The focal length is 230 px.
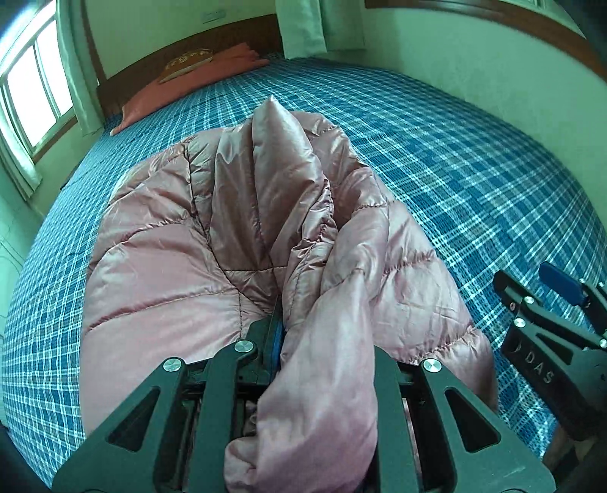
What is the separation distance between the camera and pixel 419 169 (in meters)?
0.262

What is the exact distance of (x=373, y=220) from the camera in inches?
4.62

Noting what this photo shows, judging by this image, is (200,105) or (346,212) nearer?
(346,212)

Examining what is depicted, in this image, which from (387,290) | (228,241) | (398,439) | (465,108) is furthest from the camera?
(465,108)

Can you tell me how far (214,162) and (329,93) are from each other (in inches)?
18.63

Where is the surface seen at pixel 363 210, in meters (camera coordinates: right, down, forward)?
(0.032, -0.021, 0.126)

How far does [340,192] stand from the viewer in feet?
0.468

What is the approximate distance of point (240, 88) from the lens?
2.329 feet

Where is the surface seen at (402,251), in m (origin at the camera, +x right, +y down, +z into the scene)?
(0.057, 0.002, 0.130)

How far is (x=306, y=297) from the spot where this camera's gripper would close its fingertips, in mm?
31

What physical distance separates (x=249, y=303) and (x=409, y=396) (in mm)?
118

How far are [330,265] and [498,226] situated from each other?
0.725 ft

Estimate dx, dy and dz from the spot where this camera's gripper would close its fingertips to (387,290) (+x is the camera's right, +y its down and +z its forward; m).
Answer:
(0.043, -0.013, -0.013)

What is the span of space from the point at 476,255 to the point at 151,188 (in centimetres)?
30.9

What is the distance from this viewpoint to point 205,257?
0.170 m

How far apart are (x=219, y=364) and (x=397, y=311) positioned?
86mm

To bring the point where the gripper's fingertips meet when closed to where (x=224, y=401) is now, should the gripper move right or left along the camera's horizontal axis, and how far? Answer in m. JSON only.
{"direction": "left", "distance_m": 0.022}

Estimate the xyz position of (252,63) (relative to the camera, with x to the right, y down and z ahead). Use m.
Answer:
(-0.324, -1.125, 1.072)

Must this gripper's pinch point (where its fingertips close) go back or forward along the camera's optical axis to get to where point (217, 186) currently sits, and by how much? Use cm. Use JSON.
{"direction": "forward", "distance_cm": 3.8}

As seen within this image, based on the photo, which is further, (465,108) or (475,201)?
(465,108)

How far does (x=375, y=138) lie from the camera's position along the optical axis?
0.317 meters

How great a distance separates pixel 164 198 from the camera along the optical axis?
0.179 m

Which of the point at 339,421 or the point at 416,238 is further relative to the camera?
the point at 416,238

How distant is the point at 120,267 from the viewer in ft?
0.475

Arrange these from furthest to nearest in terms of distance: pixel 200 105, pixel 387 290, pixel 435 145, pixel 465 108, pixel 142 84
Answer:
pixel 142 84 > pixel 200 105 > pixel 465 108 > pixel 435 145 > pixel 387 290

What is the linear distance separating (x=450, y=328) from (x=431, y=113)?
1.541 ft

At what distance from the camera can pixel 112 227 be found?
161mm
